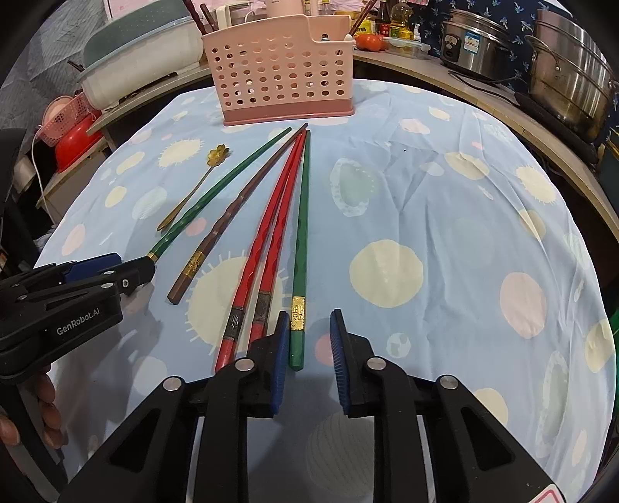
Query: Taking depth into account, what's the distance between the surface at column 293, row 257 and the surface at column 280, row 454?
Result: About 11.4 cm, straight-line.
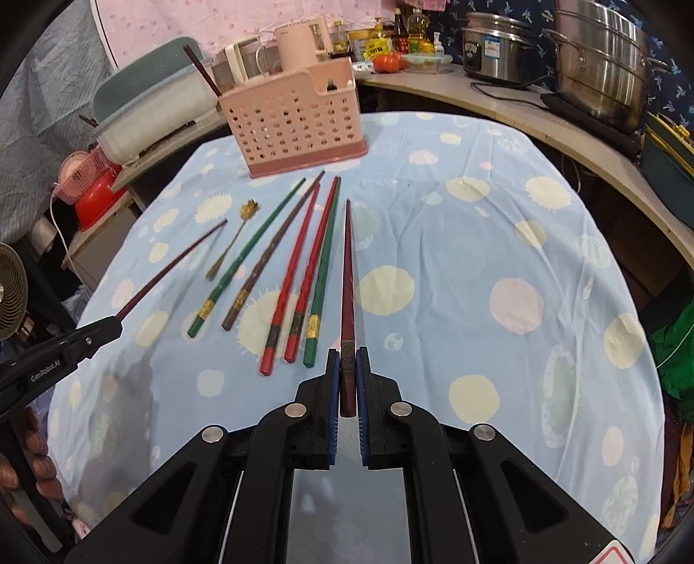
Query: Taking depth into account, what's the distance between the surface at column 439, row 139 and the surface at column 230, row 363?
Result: About 40.1 cm, straight-line.
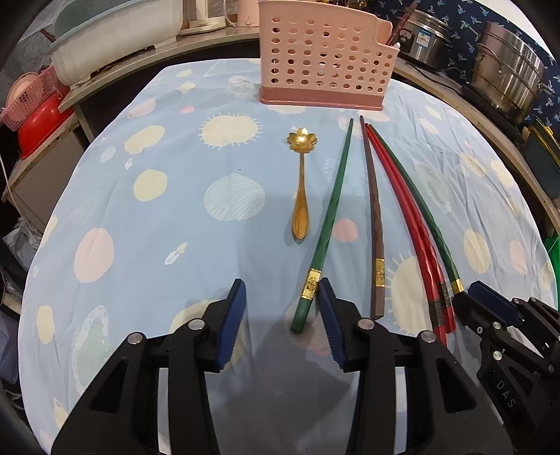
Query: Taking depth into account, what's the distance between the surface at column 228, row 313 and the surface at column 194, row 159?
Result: About 15.1 cm, straight-line.
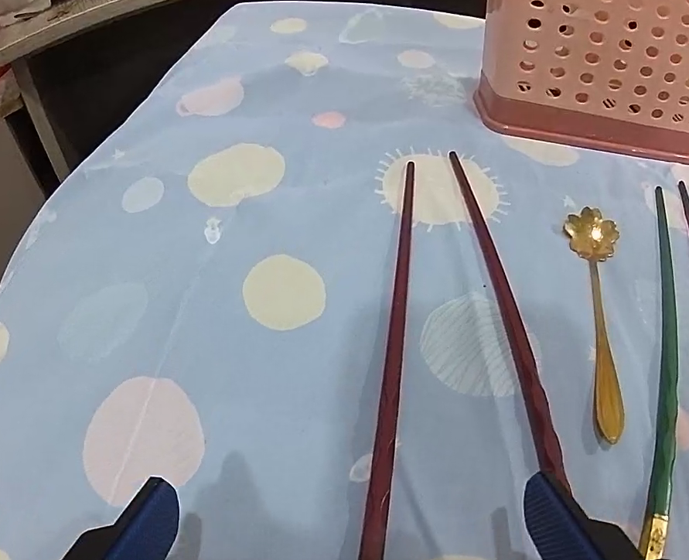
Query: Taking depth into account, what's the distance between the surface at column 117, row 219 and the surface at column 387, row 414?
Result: About 16.7 cm, straight-line.
